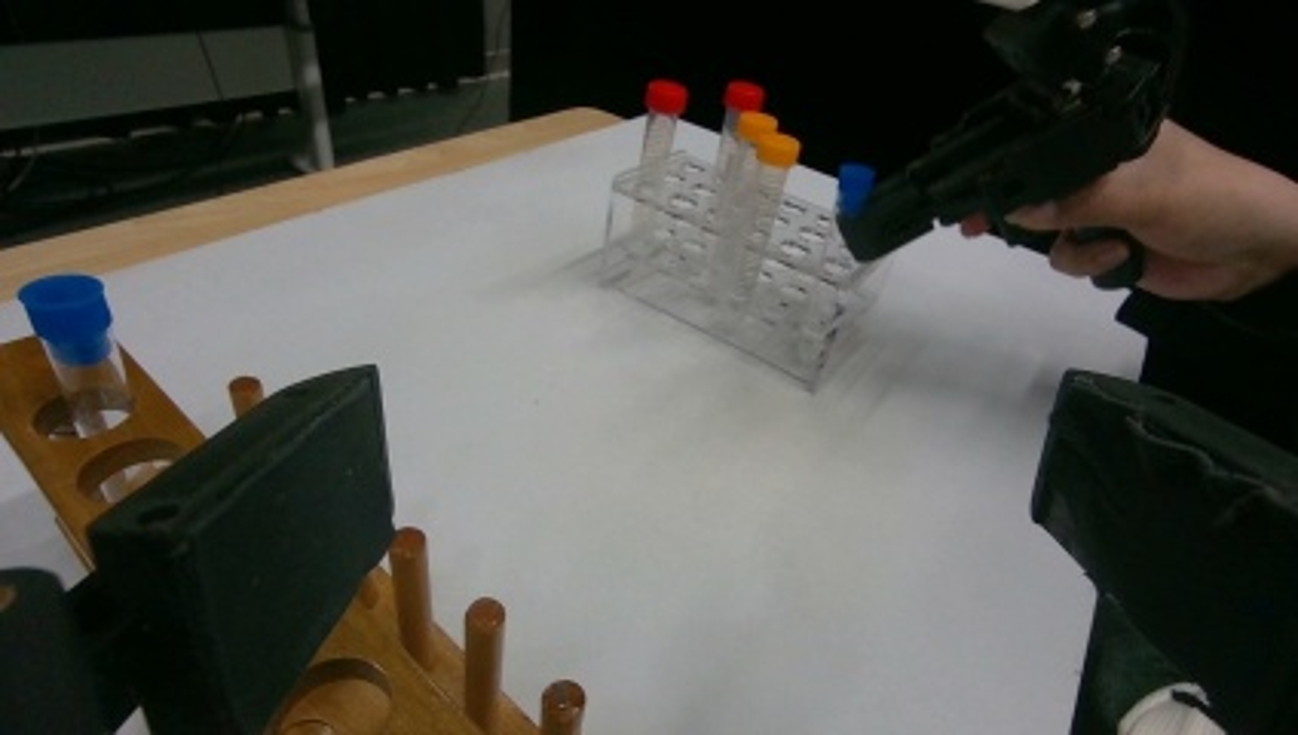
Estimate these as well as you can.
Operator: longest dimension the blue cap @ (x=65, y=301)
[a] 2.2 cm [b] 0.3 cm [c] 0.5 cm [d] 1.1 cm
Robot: [a]
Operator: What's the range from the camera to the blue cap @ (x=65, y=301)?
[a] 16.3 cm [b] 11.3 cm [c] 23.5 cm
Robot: [a]
